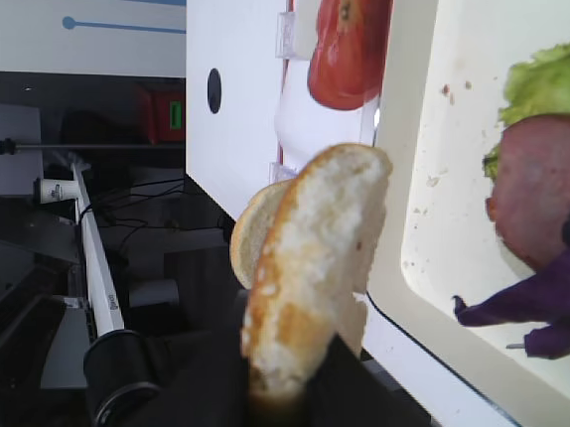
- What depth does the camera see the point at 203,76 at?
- 677 mm
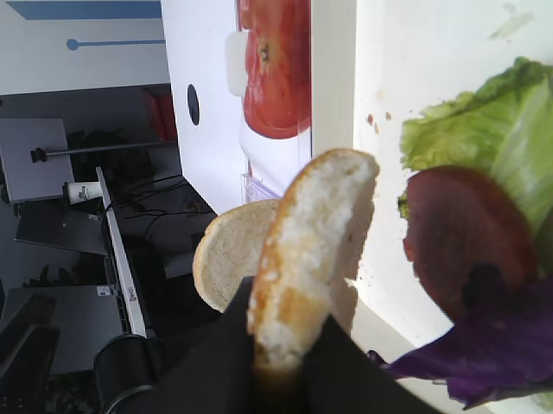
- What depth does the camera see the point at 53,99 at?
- 2243 mm
